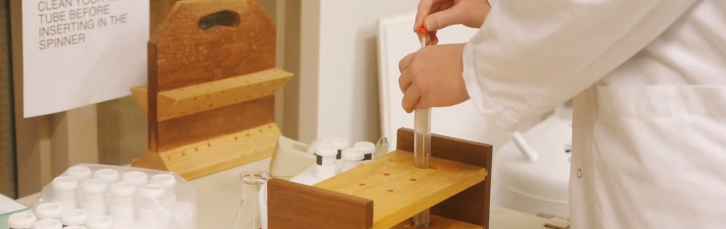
How far away does the wooden shelf at pixel x=213, y=93 sit from the point where this was shot in cm? Answer in JSON.
Answer:
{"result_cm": 218}
The wooden base board at pixel x=214, y=153: how long in cm? Answer in JSON.
Answer:
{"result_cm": 27}
Give an estimate of the overall length of the wooden shelf at pixel x=213, y=93. Give it in cm. Answer in JSON.
Answer:
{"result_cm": 28}
